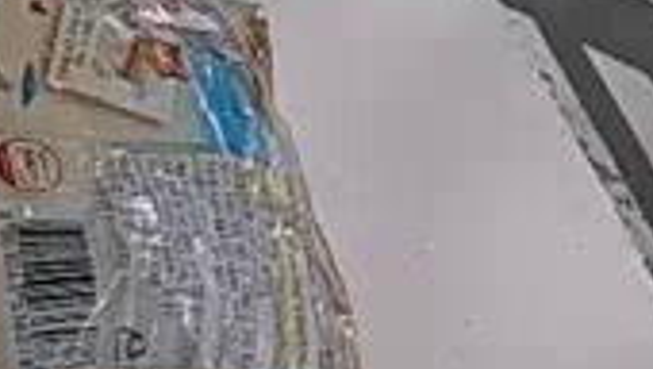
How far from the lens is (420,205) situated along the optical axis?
387mm

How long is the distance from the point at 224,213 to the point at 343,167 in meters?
0.156

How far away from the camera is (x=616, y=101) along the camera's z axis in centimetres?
333.9

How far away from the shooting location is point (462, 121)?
1.541 ft

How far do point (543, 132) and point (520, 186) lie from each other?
0.261 feet

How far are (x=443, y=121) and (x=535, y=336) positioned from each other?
13.0cm

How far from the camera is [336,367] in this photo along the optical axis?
228 mm

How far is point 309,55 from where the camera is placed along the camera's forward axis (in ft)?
1.334

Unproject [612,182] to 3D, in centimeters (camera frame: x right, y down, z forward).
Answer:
(92.7, -0.1, 278.4)

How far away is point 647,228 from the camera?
275.2 cm

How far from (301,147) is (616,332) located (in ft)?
0.665

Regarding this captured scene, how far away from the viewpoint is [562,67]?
3160 millimetres

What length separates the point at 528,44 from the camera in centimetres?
304.4

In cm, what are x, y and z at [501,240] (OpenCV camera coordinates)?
(8.6, 2.8, 41.7)

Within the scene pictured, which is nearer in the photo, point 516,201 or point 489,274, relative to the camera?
point 489,274

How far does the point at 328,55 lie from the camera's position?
0.418 metres

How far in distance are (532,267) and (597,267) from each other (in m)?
0.066

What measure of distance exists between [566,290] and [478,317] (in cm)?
8.6

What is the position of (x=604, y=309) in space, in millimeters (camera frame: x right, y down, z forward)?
(145, 66, 442)
